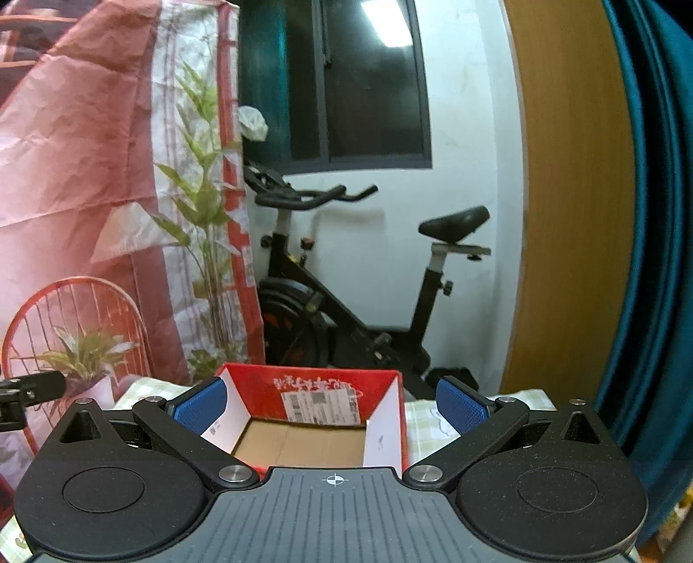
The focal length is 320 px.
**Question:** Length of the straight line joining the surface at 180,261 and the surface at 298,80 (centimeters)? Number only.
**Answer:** 121

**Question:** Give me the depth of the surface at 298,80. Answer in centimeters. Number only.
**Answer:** 140

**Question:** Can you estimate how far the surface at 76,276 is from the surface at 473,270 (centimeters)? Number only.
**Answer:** 135

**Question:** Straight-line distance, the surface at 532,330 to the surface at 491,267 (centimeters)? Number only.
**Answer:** 62

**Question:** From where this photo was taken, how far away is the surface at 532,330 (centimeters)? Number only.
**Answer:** 67

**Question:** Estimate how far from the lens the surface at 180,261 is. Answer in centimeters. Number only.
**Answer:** 84

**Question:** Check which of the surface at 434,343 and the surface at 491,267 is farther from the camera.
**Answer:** surface at 434,343

